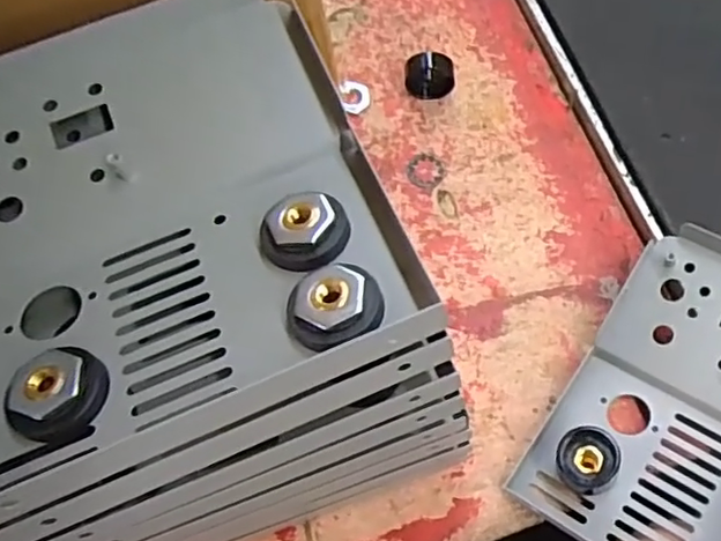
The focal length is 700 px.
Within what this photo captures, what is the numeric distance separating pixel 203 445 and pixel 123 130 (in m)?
0.138

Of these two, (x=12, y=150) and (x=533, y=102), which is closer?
(x=12, y=150)

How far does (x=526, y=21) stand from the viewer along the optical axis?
0.462m

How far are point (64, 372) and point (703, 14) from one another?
1.400 feet

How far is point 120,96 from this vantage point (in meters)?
0.301

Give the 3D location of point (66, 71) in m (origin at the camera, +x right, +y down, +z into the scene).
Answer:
(-0.115, -0.079, 0.305)

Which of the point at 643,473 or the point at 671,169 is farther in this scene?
the point at 671,169

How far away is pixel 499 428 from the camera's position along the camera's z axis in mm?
359

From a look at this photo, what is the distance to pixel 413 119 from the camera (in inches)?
17.40

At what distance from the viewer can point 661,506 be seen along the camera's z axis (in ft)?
1.050

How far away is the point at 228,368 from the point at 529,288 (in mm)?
210

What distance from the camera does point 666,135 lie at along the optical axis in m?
0.401

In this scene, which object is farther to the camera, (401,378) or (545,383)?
(545,383)

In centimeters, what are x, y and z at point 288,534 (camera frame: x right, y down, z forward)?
(-3.5, 13.4, 35.2)

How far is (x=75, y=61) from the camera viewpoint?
308mm

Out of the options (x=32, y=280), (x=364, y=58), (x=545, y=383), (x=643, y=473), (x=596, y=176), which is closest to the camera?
(x=32, y=280)

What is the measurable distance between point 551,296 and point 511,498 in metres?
0.115

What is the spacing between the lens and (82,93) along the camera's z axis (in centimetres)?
30.6

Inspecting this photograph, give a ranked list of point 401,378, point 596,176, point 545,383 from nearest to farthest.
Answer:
1. point 401,378
2. point 545,383
3. point 596,176

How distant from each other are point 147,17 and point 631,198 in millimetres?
267

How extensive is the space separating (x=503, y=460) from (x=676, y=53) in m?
0.278

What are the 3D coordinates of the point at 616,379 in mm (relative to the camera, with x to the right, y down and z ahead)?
(138, 59, 355)

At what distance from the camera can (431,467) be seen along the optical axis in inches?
13.99
